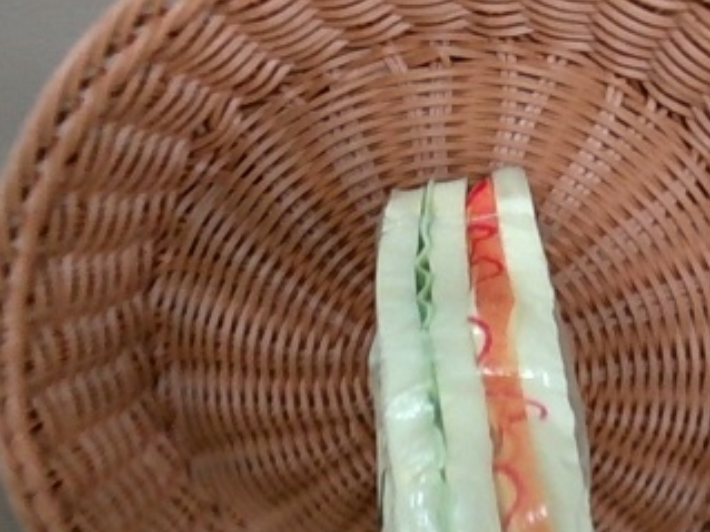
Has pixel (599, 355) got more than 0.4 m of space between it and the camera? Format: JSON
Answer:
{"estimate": false}
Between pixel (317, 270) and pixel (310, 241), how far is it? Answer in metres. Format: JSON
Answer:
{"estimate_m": 0.010}
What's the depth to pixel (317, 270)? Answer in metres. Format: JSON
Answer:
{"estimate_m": 0.303}
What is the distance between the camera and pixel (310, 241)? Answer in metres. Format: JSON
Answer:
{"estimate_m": 0.300}
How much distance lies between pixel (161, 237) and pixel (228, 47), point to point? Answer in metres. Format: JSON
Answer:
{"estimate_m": 0.073}
